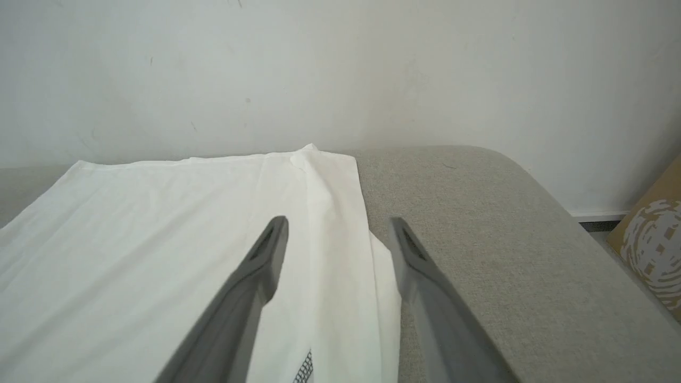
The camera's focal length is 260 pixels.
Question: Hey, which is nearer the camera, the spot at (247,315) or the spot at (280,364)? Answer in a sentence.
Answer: Out of the spot at (247,315) and the spot at (280,364), closest to the camera is the spot at (247,315).

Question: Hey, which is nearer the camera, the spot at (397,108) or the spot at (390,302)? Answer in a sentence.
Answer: Out of the spot at (397,108) and the spot at (390,302), closest to the camera is the spot at (390,302).

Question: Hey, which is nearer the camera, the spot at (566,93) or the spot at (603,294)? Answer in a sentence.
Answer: Out of the spot at (566,93) and the spot at (603,294), closest to the camera is the spot at (603,294).

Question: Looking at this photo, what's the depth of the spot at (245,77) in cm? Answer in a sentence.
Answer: From the viewpoint of this photo, the spot at (245,77) is 46.0cm away.

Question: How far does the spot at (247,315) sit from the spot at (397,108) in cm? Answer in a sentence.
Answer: Taking depth into account, the spot at (397,108) and the spot at (247,315) are 48.7cm apart.

